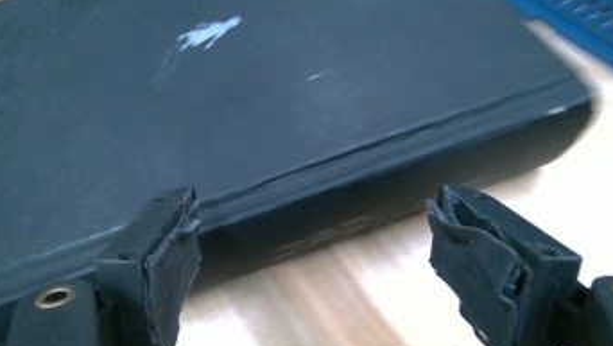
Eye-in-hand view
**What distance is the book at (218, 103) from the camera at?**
roughly 0.130 meters

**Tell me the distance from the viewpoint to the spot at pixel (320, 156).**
roughly 0.116 meters

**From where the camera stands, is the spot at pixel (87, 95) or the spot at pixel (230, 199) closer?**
the spot at pixel (230, 199)

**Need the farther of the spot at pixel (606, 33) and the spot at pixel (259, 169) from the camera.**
the spot at pixel (606, 33)

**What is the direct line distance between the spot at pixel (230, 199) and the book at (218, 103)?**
roughly 0.037 meters

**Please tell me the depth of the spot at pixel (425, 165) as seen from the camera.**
roughly 0.118 meters

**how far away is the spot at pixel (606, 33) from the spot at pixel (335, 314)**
roughly 0.165 meters

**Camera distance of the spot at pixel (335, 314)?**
roughly 0.128 meters

